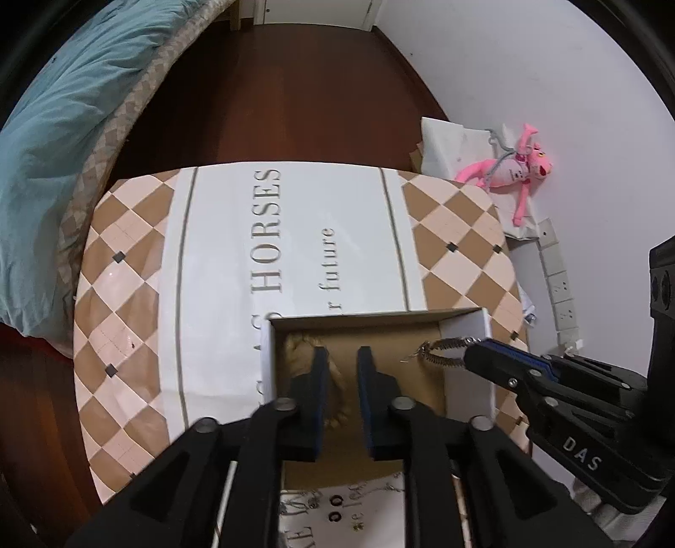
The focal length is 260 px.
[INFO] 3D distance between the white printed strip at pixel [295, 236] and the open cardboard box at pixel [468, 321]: 18.4 centimetres
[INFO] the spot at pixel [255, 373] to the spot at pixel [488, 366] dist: 18.4 centimetres
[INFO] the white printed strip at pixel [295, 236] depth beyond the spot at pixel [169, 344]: 5.4 centimetres
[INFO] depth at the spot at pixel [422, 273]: 27.3 centimetres
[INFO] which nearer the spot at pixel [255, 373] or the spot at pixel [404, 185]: the spot at pixel [255, 373]
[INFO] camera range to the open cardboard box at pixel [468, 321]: 21.1 centimetres
